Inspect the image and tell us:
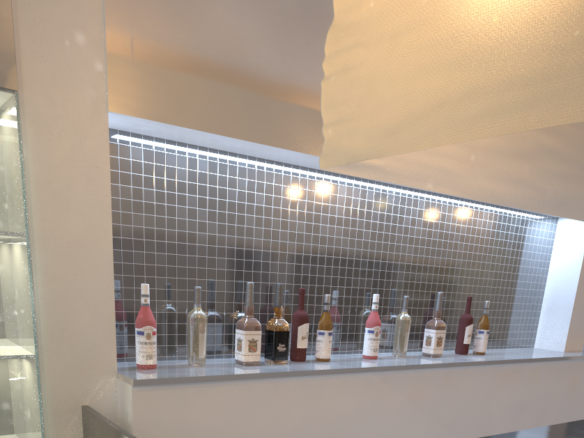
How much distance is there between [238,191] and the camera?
1.50m

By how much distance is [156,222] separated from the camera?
1.38 m

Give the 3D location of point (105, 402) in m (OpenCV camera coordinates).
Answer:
(-0.39, 0.35, 1.14)

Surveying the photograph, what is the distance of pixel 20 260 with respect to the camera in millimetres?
1075

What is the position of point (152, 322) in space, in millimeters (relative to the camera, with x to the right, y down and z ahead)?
(-297, 204, 1237)

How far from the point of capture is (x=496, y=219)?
2.08m

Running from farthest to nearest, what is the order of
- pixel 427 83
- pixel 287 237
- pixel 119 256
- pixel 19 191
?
pixel 287 237 > pixel 119 256 > pixel 19 191 > pixel 427 83

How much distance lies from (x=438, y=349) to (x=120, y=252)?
973mm

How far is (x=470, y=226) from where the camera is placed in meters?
2.00

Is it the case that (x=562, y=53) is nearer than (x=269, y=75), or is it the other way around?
(x=562, y=53)

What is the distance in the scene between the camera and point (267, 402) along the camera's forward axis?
1.28m

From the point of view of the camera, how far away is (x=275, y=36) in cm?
142

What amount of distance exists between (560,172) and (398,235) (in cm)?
81

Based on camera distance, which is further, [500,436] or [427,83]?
[500,436]

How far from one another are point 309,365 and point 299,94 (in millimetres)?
588

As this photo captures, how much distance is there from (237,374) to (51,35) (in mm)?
664

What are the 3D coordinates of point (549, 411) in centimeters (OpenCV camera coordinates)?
(93, 64, 197)

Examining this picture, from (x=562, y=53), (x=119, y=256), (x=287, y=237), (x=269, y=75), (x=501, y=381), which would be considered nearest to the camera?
(x=562, y=53)

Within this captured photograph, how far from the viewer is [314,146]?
147cm

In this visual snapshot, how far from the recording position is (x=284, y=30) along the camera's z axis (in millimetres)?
1437

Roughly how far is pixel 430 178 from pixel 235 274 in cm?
74

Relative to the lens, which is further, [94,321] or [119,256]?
[119,256]

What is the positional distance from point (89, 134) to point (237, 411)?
59 cm
